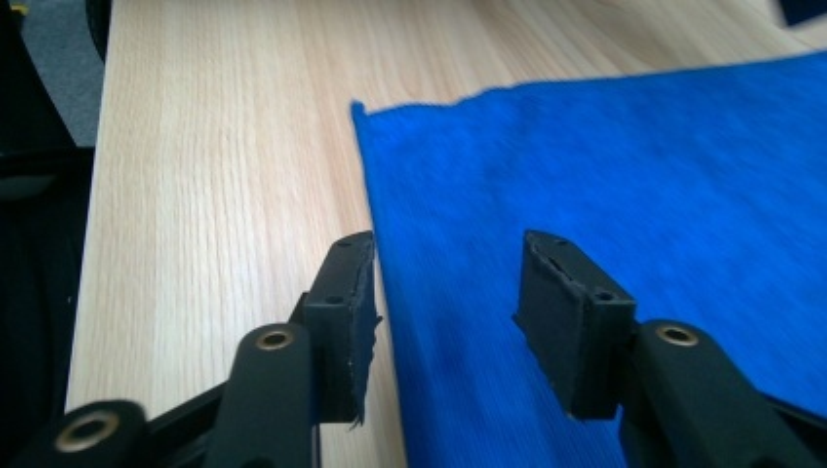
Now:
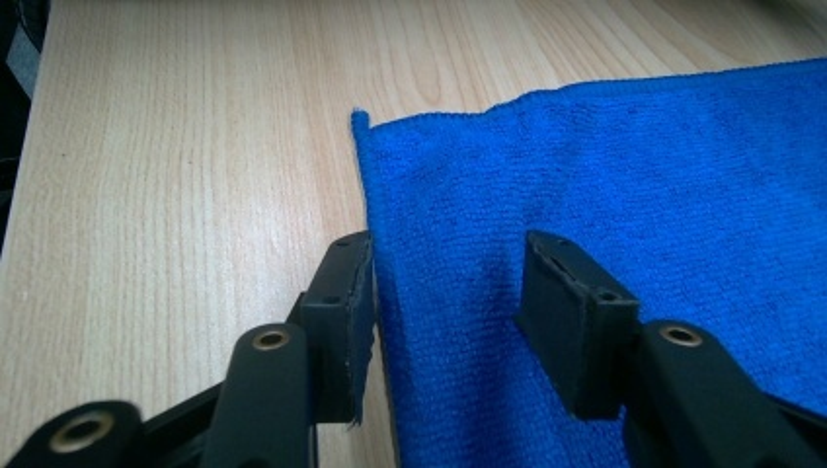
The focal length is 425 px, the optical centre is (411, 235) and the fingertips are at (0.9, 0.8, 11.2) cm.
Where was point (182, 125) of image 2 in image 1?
[220, 114]
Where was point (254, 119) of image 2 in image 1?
[276, 107]
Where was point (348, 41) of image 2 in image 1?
[347, 50]
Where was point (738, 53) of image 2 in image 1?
[654, 62]
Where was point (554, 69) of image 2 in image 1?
[510, 72]
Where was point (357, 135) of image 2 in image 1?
[356, 122]
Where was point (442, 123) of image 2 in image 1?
[422, 113]
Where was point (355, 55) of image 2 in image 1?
[354, 61]
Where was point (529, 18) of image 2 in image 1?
[491, 33]
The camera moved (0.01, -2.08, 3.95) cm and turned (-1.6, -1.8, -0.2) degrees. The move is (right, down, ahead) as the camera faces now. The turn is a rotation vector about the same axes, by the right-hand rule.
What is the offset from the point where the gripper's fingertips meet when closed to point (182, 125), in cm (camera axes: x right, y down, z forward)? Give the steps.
Same point in image 1: (220, 114)
Lens distortion: small
Corrected for the turn = (220, 114) rotated by (1.6, 1.8, 0.2) degrees = (235, 102)
Shift in x = 235 - 182 = 53 px
Pixels from centre = 235 - 411 = -176 px
Depth = (focal length · move right - pixels from centre · move ahead) / shift = (425 · 0.01 - (-176) · 3.95) / 53 = (4.25 - (-695.2)) / 53 = 699.45 / 53 = 13.2 cm
Right of the camera = (x - centre x) · depth / focal length = (182 - 411) · 13.2 / 425 = -7.1 cm
Down from the camera = (y - centre y) · depth / focal length = (125 - 235) · 13.2 / 425 = -3.4 cm
From the fingertips = (right, down, depth) - fingertips = (-7.1, -3.4, 13.2) - (0.9, 0.8, 11.2) = (-8.0, -4.2, 2.0) cm
Would closing now pinch that exact spot? no
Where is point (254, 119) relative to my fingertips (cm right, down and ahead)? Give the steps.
Same point in image 1: (276, 107)
Lens distortion: small
Corrected for the turn = (276, 107) rotated by (1.6, 1.8, 0.2) degrees = (290, 95)
Shift in x = 290 - 254 = 36 px
Pixels from centre = 290 - 411 = -121 px
Depth = (focal length · move right - pixels from centre · move ahead) / shift = (425 · 0.01 - (-121) · 3.95) / 36 = (4.25 - (-477.95)) / 36 = 482.2 / 36 = 13.4 cm
Right of the camera = (x - centre x) · depth / focal length = (254 - 411) · 13.4 / 425 = -5.0 cm
Down from the camera = (y - centre y) · depth / focal length = (119 - 235) · 13.4 / 425 = -3.7 cm
From the fingertips = (right, down, depth) - fingertips = (-5.0, -3.7, 13.4) - (0.9, 0.8, 11.2) = (-5.9, -4.5, 2.2) cm
Would closing now pinch that exact spot? no
